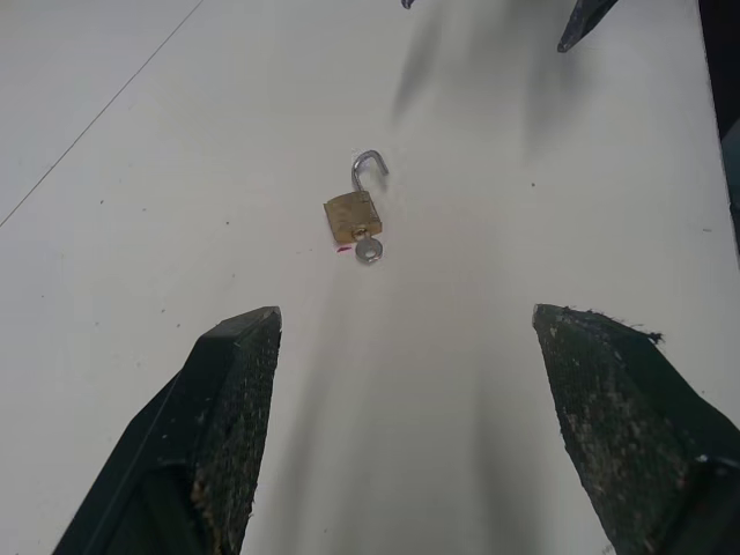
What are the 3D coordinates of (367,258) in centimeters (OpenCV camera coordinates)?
(-0.1, -1.0, 21.6)

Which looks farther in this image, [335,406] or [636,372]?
[335,406]

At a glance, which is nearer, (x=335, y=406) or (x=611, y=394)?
(x=611, y=394)

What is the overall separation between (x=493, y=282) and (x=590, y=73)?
156mm

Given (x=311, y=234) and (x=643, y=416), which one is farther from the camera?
(x=311, y=234)

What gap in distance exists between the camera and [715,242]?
194mm

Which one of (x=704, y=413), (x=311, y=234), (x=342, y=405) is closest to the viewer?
(x=704, y=413)

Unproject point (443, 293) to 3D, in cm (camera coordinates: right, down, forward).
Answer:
(3.2, 0.6, 19.8)

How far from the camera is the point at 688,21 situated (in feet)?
0.887

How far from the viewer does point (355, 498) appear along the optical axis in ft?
0.515

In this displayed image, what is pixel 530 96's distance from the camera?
25.8 cm

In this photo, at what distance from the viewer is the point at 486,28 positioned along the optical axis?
299 millimetres

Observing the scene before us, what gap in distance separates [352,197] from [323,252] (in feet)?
0.104

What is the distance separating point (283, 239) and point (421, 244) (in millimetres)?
70

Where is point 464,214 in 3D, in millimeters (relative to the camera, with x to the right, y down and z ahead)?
(46, -32, 221)

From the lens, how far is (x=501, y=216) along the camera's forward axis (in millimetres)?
216

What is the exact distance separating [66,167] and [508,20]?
310mm

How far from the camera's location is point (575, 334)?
0.084m

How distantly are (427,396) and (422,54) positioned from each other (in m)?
0.229

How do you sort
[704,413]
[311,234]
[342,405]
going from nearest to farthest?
[704,413], [342,405], [311,234]

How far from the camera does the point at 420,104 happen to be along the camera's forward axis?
270 millimetres

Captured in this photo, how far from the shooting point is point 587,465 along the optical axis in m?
0.078
